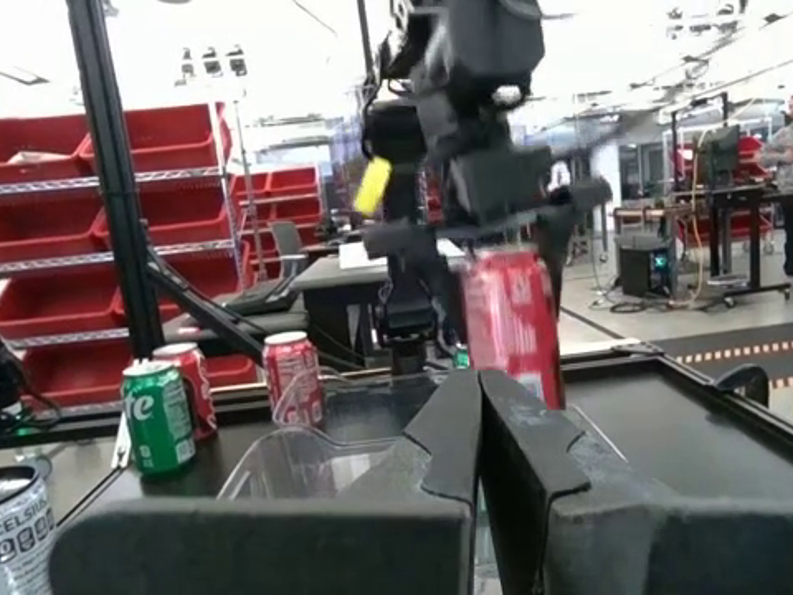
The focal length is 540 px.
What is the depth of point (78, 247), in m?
2.332
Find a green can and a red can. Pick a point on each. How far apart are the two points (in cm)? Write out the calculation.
Green can: at (152, 387), depth ≈ 61.1 cm
Red can: at (508, 296), depth ≈ 36.5 cm
Difference across the image ≈ 38.3 cm
Depth difference = 61.1 − 36.5 = 24.6 cm
Straight-line distance = √(difference across the image² + depth difference²) = √(38.3² + 24.6²) = 45.5 cm
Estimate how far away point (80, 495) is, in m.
0.595
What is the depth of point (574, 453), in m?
0.068
